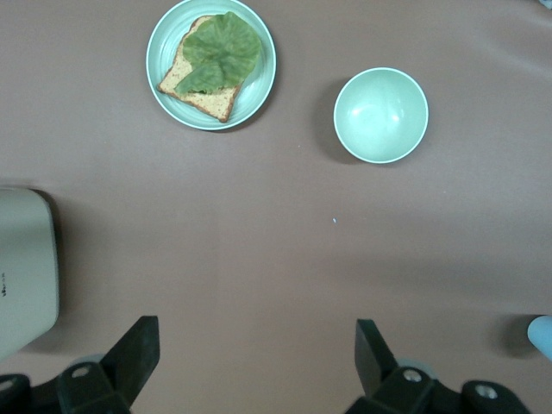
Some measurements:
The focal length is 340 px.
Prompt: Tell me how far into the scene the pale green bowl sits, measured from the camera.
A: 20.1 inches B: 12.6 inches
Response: A

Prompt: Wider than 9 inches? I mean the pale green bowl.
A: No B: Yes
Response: A

